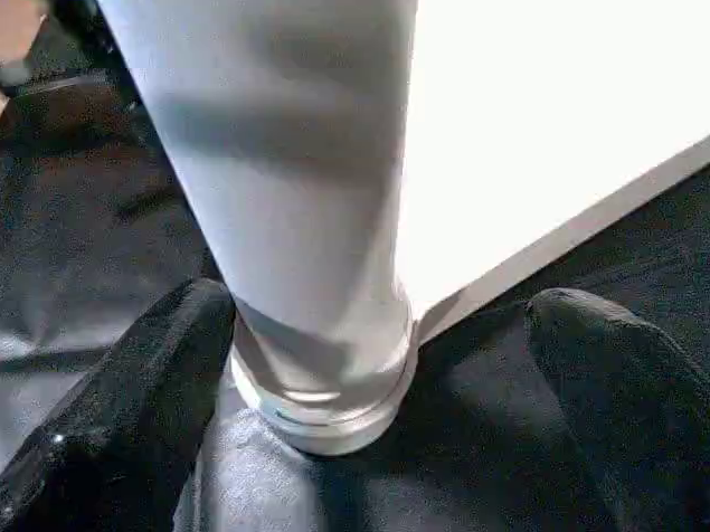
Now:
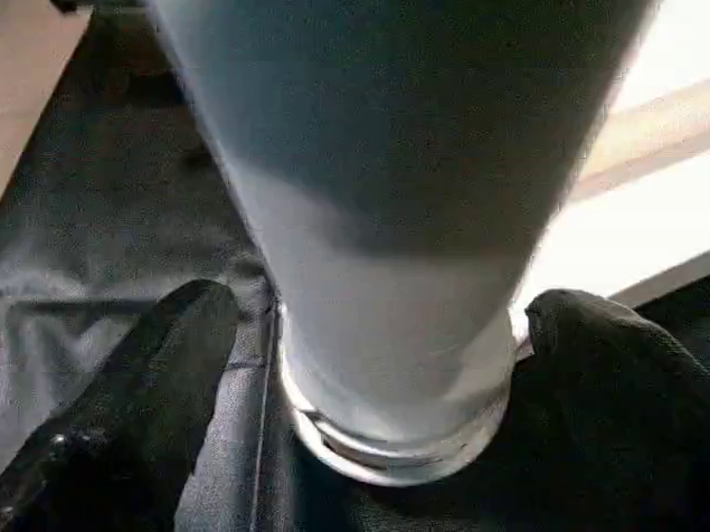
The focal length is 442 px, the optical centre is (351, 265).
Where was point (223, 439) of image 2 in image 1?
hidden
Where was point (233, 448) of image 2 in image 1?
hidden
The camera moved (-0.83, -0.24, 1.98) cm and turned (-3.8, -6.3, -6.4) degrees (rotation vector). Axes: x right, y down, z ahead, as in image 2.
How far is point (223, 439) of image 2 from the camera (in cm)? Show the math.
In image 1: hidden, so can't triangulate
Depth by eye ≈ 13.7 cm
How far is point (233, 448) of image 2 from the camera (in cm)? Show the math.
In image 1: hidden, so can't triangulate
Depth by eye ≈ 13.5 cm
